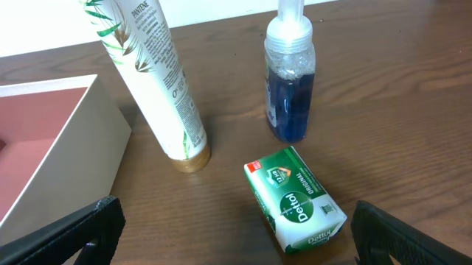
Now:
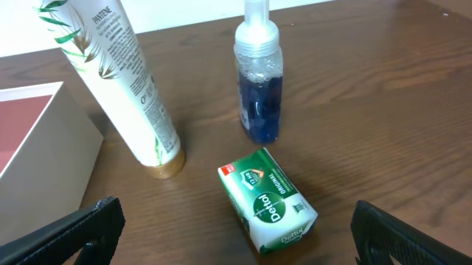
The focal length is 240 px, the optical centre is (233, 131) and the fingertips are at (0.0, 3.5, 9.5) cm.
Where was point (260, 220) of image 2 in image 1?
[287, 219]
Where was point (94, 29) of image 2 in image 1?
[132, 23]
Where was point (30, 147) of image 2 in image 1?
[66, 139]
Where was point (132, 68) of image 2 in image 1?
[165, 62]
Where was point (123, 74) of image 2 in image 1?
[157, 68]
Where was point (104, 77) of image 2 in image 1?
[140, 70]
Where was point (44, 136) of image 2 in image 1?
[79, 128]
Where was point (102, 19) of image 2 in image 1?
[140, 13]
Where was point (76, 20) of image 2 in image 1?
[117, 14]
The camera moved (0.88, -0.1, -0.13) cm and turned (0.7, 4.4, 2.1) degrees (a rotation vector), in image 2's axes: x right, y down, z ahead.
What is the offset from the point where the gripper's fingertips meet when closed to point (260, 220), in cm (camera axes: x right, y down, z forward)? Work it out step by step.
Same point in image 1: (287, 219)
Lens distortion: small
Corrected for the turn = (287, 219) rotated by (-0.7, -4.4, -2.1) degrees = (271, 219)
Disparity in x = 271 - 260 = 11 px
Pixels from centre = 271 - 233 = 38 px
Depth = (focal length * move right - pixels from centre * move ahead) / disparity = (240 * 0.88 - 38 * (-0.13)) / 11 = (211.2 - (-4.94)) / 11 = 216.14 / 11 = 19.6 cm
Right of the camera = (x - centre x) * depth / focal length = (260 - 233) * 19.6 / 240 = 2.2 cm
Down from the camera = (y - centre y) * depth / focal length = (220 - 131) * 19.6 / 240 = 7.3 cm
Offset = (right, down, depth) - fingertips = (2.2, 7.3, 19.6) - (0.0, 3.5, 9.5) = (2.2, 3.8, 10.1) cm
Between the fingers? no
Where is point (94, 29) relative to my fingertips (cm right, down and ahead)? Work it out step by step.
Same point in image 1: (132, 23)
Lens distortion: small, but there's too little parallax to triangulate reliably
Estimated depth: about 14.6 cm
Right of the camera: about -8.6 cm
Down from the camera: about -6.3 cm
Offset = (right, down, depth) - fingertips = (-8.6, -6.3, 14.6) - (0.0, 3.5, 9.5) = (-8.6, -9.8, 5.1) cm
Between the fingers? no
